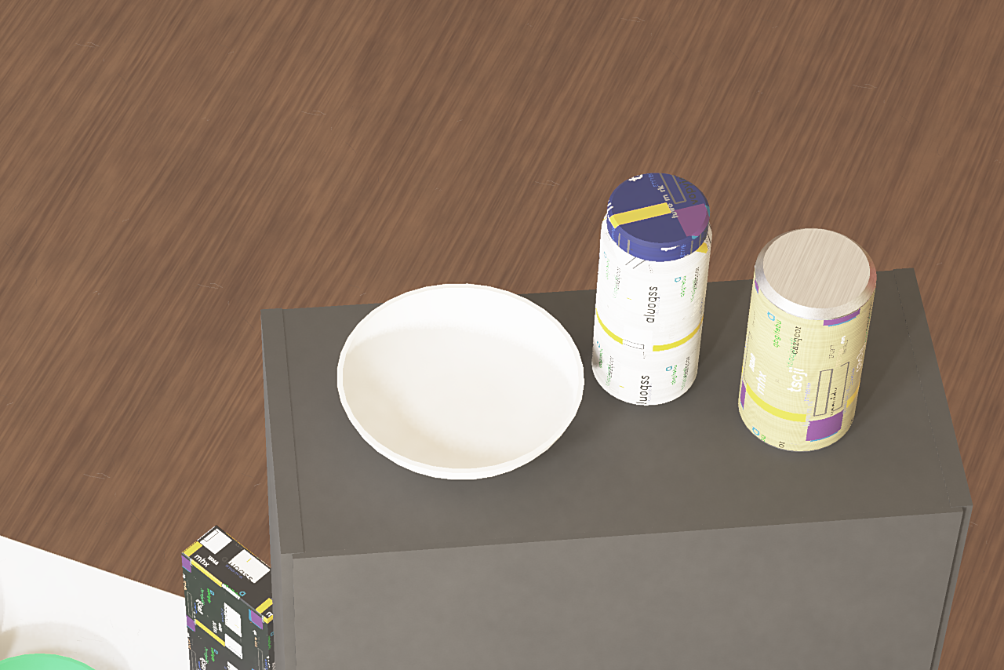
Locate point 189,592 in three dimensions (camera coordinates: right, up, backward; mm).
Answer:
(-223, -184, -2439)

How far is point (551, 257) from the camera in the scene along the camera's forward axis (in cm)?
372.5

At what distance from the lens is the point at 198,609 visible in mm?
2445

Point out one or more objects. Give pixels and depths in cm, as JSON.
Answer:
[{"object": "can", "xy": [805, 339], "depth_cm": 184.9}, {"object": "bowl", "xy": [460, 380], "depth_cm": 194.9}]

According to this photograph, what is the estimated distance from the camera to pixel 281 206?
3.763m

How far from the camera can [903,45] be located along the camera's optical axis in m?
3.954

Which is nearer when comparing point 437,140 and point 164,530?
point 164,530

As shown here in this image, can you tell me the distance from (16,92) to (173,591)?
28.58 inches

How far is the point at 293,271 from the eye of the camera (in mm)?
3701

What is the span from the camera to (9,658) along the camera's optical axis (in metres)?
2.518

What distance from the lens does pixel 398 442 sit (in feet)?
6.283

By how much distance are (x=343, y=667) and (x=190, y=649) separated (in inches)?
22.16

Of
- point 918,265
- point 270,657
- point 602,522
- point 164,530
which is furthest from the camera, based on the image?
point 918,265

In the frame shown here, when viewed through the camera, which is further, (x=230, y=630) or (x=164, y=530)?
(x=164, y=530)

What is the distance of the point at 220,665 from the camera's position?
8.117 feet

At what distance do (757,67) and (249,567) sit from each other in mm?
1661

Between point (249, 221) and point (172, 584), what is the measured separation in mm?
496

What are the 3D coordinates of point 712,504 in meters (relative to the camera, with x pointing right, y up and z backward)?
(0.117, -0.094, -1.901)
